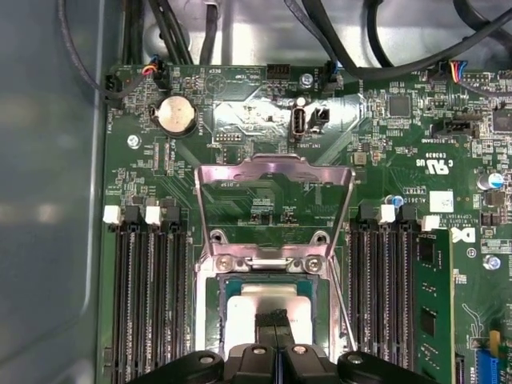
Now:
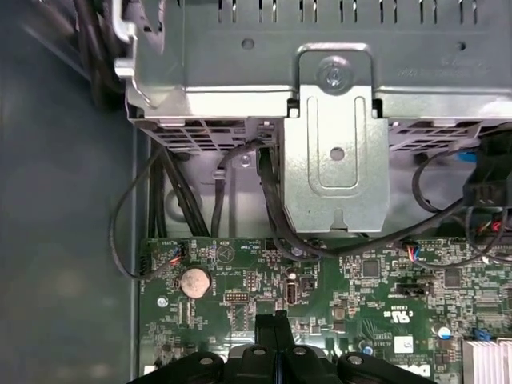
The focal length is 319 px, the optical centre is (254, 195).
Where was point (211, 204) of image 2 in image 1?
[200, 39]
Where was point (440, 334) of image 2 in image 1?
[490, 182]
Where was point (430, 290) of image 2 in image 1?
[474, 135]
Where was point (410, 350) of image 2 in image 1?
[450, 209]
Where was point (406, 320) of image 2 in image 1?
[445, 171]
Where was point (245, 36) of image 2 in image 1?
out of view
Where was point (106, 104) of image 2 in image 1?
out of view
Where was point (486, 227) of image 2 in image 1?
out of view
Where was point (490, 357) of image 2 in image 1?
out of view
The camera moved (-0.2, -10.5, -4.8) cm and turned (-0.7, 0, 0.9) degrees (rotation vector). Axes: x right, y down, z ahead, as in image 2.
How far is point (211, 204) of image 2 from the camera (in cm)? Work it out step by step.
Match in image 1: (200, 39)
Lens distortion: small
With the camera's turn undone = (200, 39) rotated by (0.7, 0, -0.9) degrees = (197, 35)
Parallax in y = 35 − 204 = -169 px
Pixels from centre = 35 − 195 = -160 px
Depth = (focal length × move down − pixels from centre × move ahead) ÷ parallax = (319 × (-10.5) − (-160) × (-4.8)) ÷ (-169) = (-3349.5 − 768) ÷ (-169) = -4117.5 ÷ (-169) = 24.4 cm
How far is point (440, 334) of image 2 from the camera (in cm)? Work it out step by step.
Match in image 1: (490, 182)
Lens distortion: small
With the camera's turn undone = (490, 182) rotated by (0.7, 0, -0.9) degrees = (490, 174)
Parallax in y = 174 − 334 = -160 px
Pixels from centre = 174 − 195 = -21 px
Depth = (focal length × move down − pixels from centre × move ahead) ÷ parallax = (319 × (-10.5) − (-21) × (-4.8)) ÷ (-160) = (-3349.5 − 100.8) ÷ (-160) = -3450.3 ÷ (-160) = 21.6 cm
